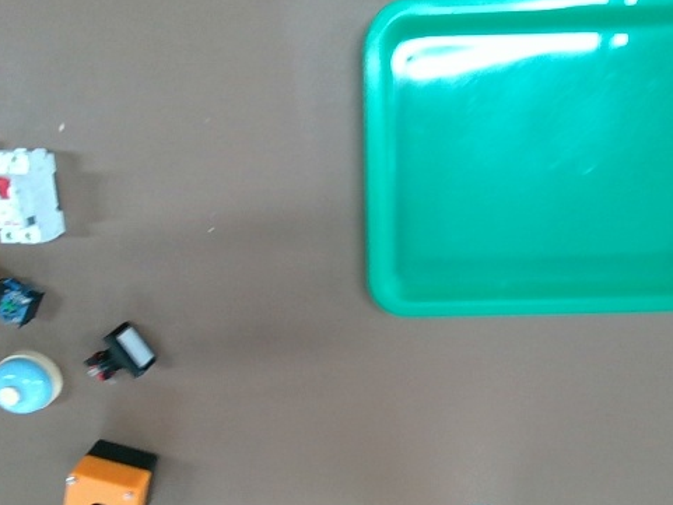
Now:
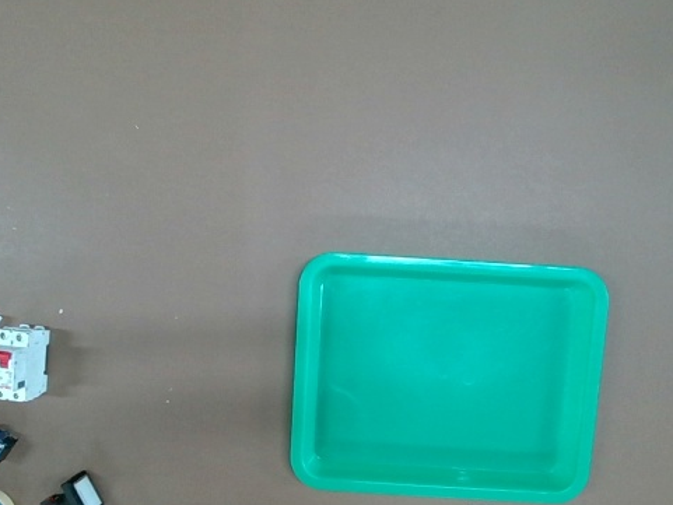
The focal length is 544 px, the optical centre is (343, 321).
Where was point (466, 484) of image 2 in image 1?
[582, 297]
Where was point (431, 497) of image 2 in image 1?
[537, 317]
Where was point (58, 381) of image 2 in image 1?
[76, 218]
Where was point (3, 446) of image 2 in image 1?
[29, 301]
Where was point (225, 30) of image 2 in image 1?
out of view
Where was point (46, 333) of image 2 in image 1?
[50, 157]
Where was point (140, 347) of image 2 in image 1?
[168, 164]
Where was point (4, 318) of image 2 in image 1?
out of view
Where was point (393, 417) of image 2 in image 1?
[491, 223]
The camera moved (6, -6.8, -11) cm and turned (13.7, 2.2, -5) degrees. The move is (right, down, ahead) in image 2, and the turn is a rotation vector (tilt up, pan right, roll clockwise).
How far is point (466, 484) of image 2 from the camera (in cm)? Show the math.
Match in image 1: (582, 297)
Lens distortion: small
Without the rotation = (582, 297) rotated by (-13.7, -2.2, 5) degrees = (558, 448)
Shift in x = 558 - 466 = 92 px
Pixels from centre = 558 - 343 = 215 px
Depth = (focal length * move right - pixels from centre * move ahead) / shift = (544 * 6 - 215 * (-11)) / 92 = (3264 - (-2365)) / 92 = 5629 / 92 = 61.2 cm
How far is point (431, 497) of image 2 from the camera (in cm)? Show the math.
Match in image 1: (537, 317)
Lens distortion: small
Without the rotation = (537, 317) rotated by (-13.7, -2.2, 5) degrees = (513, 465)
Shift in x = 513 - 431 = 82 px
Pixels from centre = 513 - 343 = 170 px
Depth = (focal length * move right - pixels from centre * move ahead) / shift = (544 * 6 - 170 * (-11)) / 82 = (3264 - (-1870)) / 82 = 5134 / 82 = 62.6 cm
